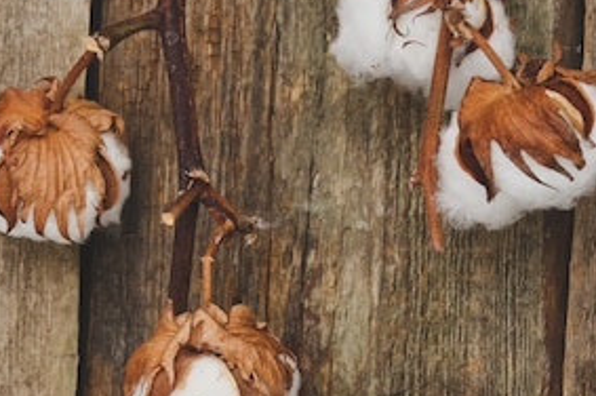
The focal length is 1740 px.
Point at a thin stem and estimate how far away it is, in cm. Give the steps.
Position in the image: (434, 137)
Opposite edges: (430, 245), (441, 17)
Apparent span = sqrt((441 - 430)^2 + (245 - 17)^2) = 228 px
Actual span ≈ 6.0 cm
Depth = focal length * actual span / apparent span = 1740 * 6.0 / 228 = 45.8 cm
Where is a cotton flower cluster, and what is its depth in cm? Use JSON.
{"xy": [531, 144], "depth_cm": 44.0}
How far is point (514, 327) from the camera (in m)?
0.503
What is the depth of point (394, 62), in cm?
47.5
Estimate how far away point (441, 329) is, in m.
0.508
